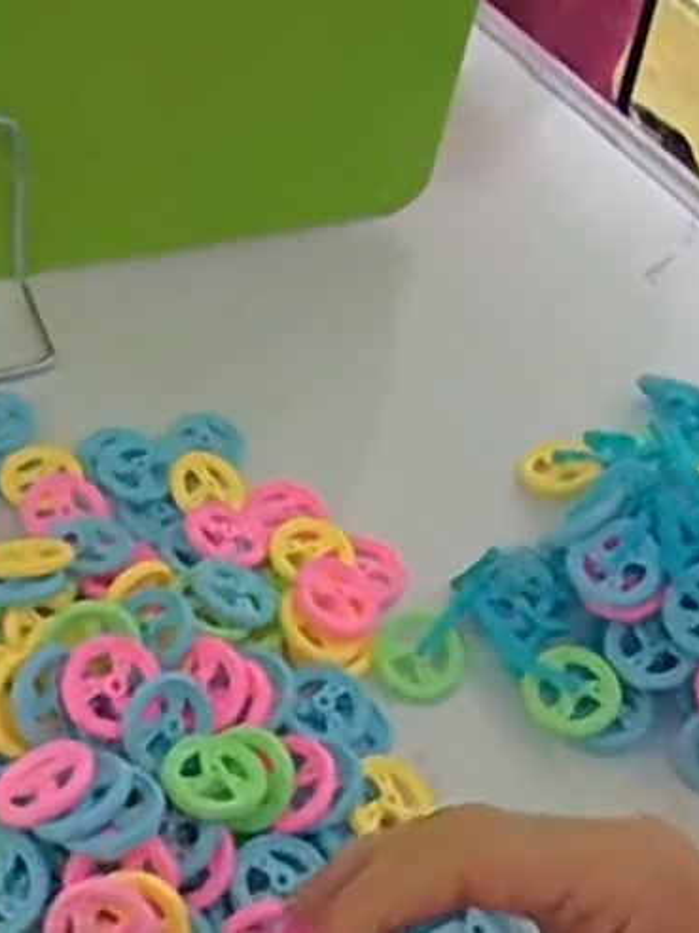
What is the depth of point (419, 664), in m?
0.41
